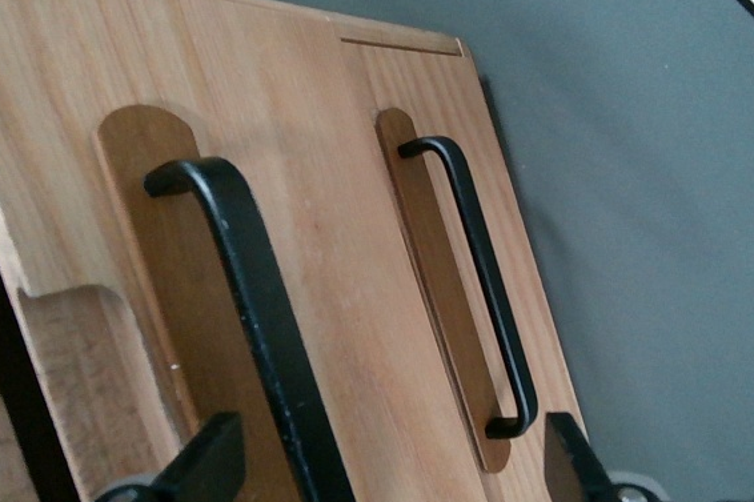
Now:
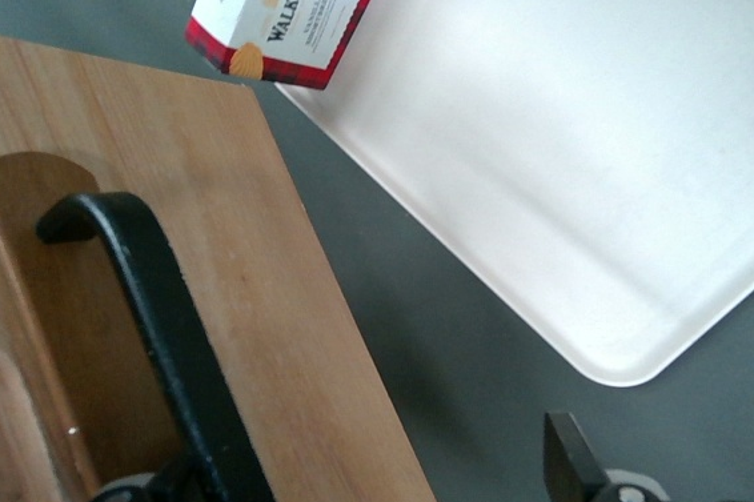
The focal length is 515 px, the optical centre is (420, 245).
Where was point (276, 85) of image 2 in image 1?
out of view
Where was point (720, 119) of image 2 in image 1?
out of view
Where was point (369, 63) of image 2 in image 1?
out of view
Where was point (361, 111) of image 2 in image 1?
out of view
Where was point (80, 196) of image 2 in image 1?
moved
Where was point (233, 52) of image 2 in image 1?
out of view
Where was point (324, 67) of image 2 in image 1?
out of view
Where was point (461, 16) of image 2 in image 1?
out of view
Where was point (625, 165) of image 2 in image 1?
out of view
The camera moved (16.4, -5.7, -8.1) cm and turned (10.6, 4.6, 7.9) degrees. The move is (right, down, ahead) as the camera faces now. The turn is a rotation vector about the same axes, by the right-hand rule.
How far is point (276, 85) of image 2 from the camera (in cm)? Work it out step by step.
In image 1: out of view, so can't triangulate
Depth by eye: about 42.8 cm
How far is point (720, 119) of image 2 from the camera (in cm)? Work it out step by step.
In image 1: out of view, so can't triangulate
Depth by eye: about 28.6 cm
